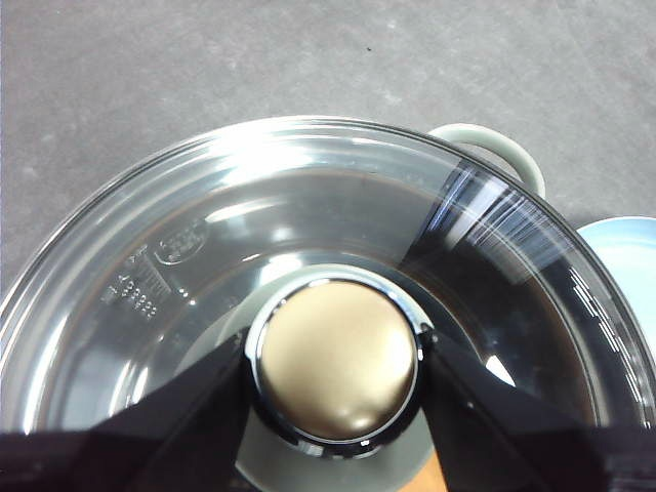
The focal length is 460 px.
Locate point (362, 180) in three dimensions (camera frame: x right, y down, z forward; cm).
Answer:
(1.3, -3.2, 22.3)

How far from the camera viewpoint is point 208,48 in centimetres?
42.1

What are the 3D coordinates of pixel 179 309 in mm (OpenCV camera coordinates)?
(-75, 30, 226)

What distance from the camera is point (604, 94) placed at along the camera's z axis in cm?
42.2

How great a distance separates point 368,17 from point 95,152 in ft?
0.90

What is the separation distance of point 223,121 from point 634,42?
402mm

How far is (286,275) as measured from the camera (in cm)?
15.5

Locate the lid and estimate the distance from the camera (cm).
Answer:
[205,247], 22.2 cm

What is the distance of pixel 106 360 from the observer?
199mm

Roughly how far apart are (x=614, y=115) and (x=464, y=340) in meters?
0.30

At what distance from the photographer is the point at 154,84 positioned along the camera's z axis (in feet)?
1.31

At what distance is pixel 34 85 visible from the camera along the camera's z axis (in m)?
0.40

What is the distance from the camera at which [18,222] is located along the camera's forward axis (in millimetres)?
341

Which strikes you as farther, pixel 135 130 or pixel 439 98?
pixel 439 98

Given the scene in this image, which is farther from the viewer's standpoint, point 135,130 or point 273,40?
point 273,40

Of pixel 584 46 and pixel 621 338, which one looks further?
pixel 584 46

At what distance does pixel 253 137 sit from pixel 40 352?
12.2 centimetres

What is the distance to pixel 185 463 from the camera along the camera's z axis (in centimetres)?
9.6
